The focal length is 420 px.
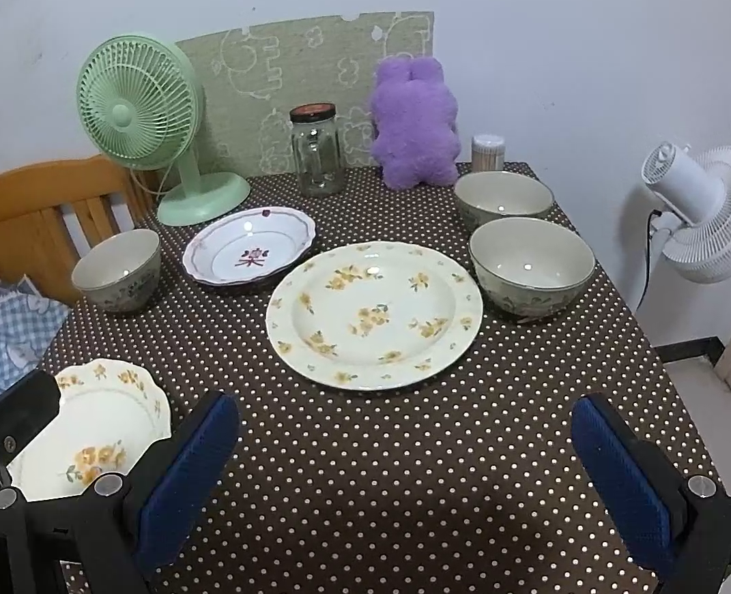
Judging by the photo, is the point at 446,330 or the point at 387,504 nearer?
the point at 387,504

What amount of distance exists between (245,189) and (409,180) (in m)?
0.279

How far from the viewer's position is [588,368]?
1.153 ft

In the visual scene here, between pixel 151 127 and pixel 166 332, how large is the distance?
0.280 metres

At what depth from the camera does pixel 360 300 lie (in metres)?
0.444

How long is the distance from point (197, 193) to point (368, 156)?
0.313 meters

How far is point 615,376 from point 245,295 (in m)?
0.405

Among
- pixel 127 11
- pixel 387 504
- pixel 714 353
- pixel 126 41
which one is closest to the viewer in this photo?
pixel 387 504

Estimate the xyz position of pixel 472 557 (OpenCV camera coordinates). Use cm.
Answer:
(6.8, 17.8, 23.9)

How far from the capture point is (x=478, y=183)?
1.724 ft

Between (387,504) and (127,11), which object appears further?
(127,11)

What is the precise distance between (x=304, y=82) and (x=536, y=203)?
438 mm

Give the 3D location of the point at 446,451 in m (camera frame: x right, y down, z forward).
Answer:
(0.062, 0.121, 0.310)

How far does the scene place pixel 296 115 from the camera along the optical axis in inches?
22.78

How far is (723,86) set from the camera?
576mm

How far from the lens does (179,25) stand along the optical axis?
0.572 metres

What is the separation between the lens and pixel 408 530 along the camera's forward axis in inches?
10.32

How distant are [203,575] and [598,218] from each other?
0.921 meters

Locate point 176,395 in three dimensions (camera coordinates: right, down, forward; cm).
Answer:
(-18.4, 9.5, 37.1)

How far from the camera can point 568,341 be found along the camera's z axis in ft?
1.246

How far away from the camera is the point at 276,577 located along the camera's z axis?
23.8 centimetres

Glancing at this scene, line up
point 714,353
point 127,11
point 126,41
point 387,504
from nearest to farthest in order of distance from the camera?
point 387,504, point 126,41, point 127,11, point 714,353
